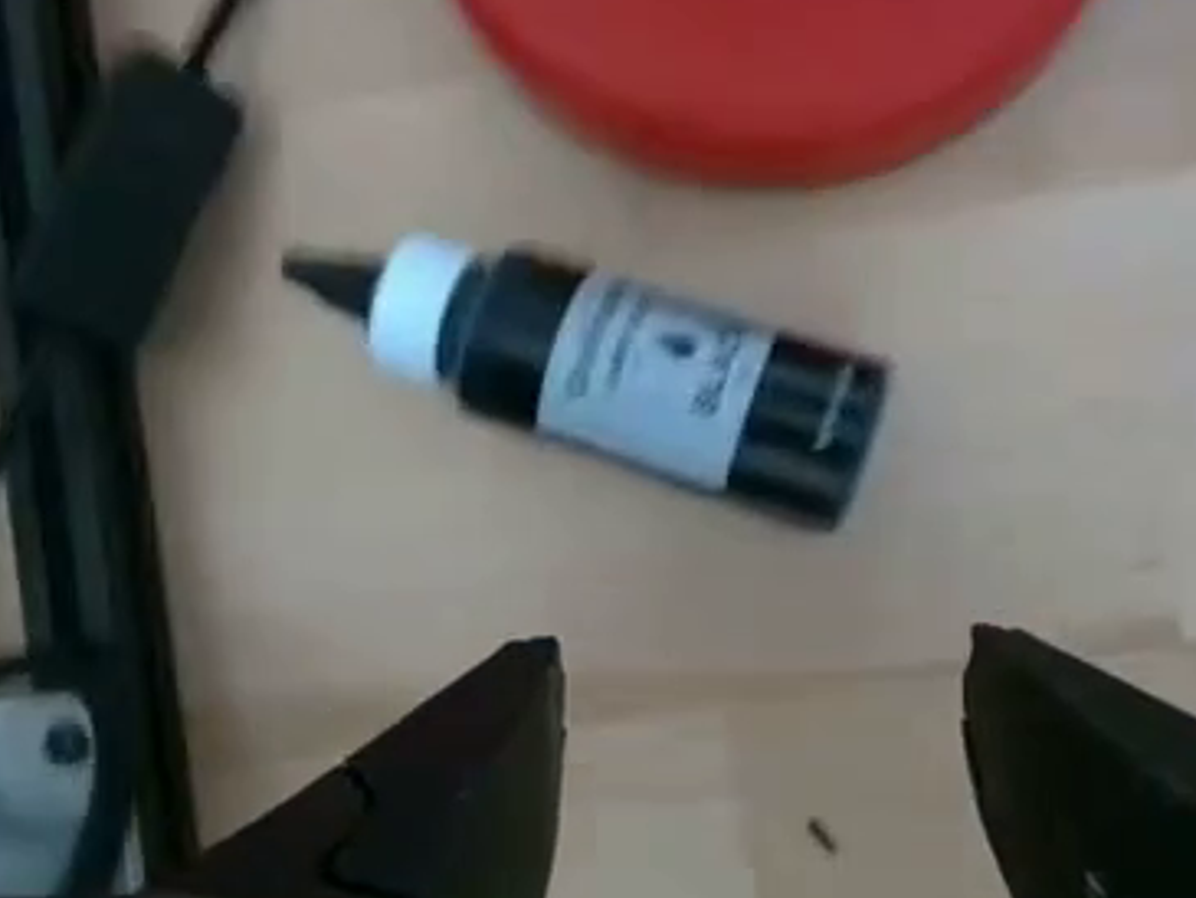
- the black food coloring bottle span across (meters): 0.032
